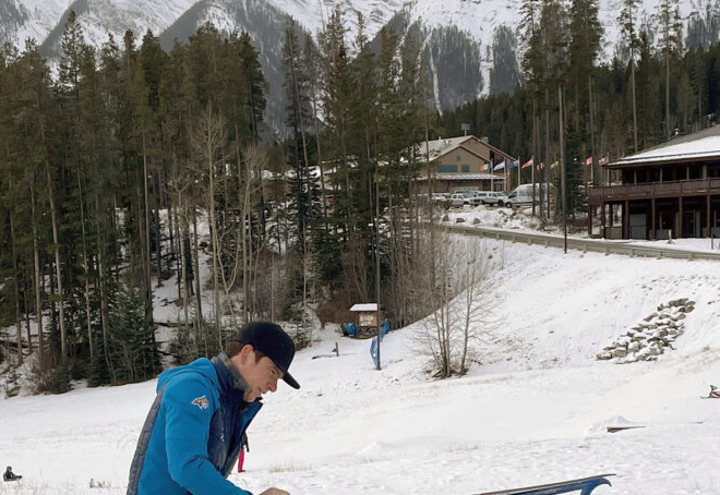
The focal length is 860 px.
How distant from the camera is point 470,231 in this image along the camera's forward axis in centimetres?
5005

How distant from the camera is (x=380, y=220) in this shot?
47.8 m

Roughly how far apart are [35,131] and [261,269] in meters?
13.5

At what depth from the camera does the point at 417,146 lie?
49.1 metres

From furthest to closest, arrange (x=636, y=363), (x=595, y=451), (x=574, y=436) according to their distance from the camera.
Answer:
(x=636, y=363) > (x=574, y=436) > (x=595, y=451)

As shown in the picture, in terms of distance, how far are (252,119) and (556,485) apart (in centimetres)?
5235

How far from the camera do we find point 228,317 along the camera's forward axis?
4314 centimetres

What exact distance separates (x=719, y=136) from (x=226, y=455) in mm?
58463

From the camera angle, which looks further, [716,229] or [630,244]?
[716,229]

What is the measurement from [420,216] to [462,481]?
34068mm

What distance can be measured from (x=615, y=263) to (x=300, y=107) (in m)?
23.3

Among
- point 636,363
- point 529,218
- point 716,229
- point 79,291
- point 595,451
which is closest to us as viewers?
point 595,451

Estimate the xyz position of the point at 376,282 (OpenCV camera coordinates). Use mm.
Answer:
(820, 1803, 45599)

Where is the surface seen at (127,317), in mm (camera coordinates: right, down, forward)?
(-10922, 3272, 39896)

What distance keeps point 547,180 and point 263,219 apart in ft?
96.1

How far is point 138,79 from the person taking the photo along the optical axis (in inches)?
1841

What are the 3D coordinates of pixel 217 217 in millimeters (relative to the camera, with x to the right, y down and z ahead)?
(-8037, -1703, 47850)

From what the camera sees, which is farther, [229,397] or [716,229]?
[716,229]

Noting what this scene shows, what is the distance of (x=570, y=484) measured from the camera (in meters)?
3.96

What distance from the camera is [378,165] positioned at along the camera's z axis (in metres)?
47.4

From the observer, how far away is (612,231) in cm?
5904

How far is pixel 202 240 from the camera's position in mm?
54596

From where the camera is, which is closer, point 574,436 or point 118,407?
point 574,436
